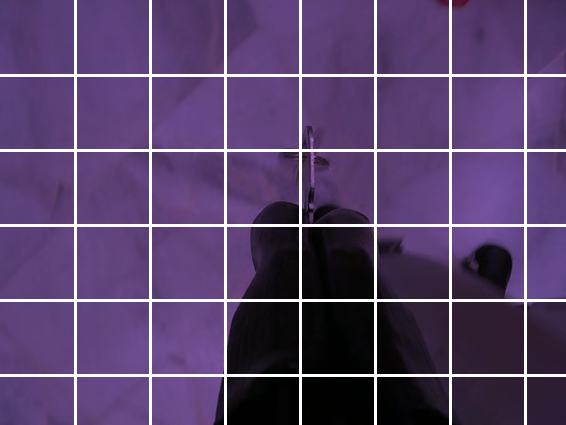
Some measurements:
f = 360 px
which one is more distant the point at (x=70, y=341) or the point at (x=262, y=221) the point at (x=70, y=341)
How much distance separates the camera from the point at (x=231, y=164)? 638 mm
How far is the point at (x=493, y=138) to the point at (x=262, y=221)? 651 mm
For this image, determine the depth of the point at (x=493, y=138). 613 mm
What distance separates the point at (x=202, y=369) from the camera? 649 mm
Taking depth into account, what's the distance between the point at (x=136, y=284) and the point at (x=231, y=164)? 281 mm
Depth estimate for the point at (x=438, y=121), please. 616 mm
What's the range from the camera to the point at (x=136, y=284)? 659 mm
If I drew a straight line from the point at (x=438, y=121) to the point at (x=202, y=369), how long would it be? 610 mm
